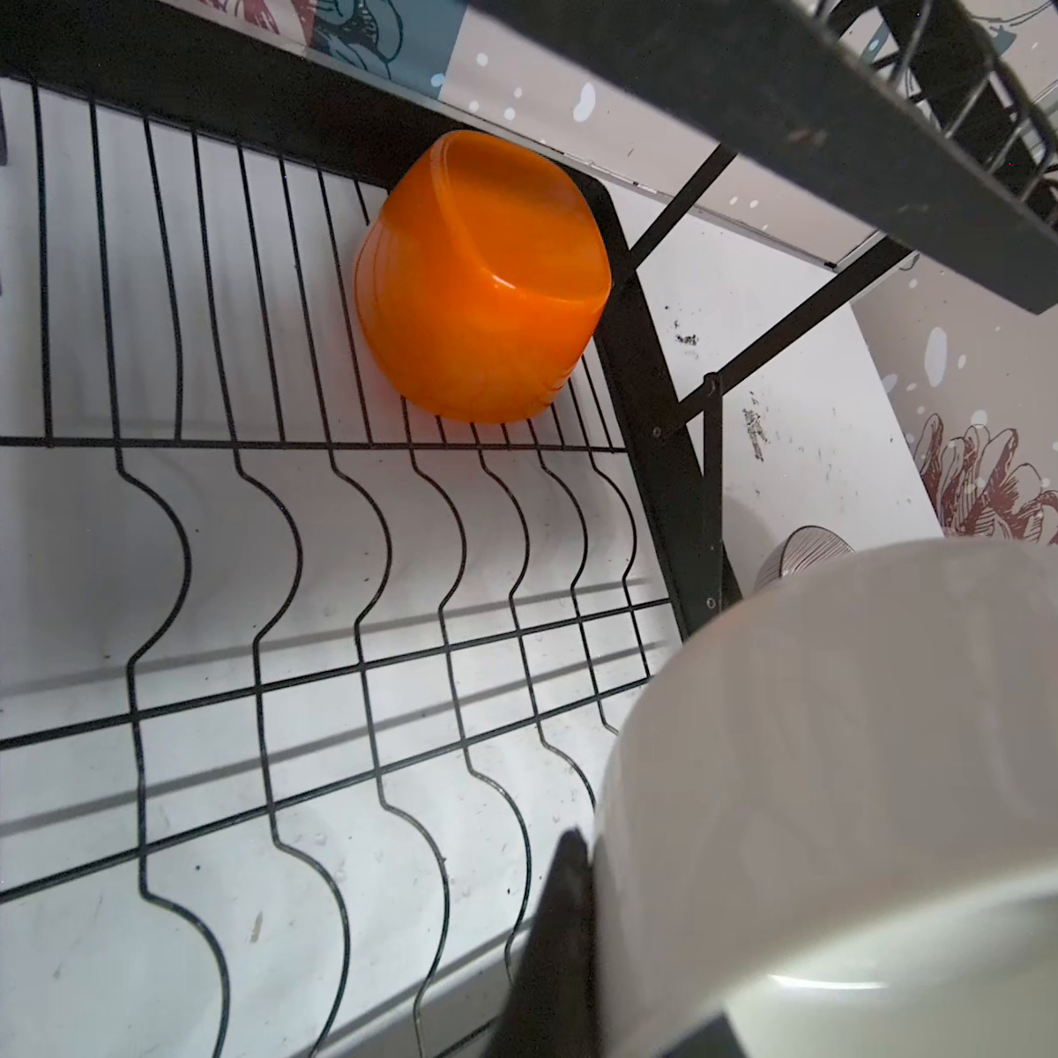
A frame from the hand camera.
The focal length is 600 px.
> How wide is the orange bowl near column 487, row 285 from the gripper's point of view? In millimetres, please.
108 millimetres
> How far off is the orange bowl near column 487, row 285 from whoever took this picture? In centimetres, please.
24 centimetres
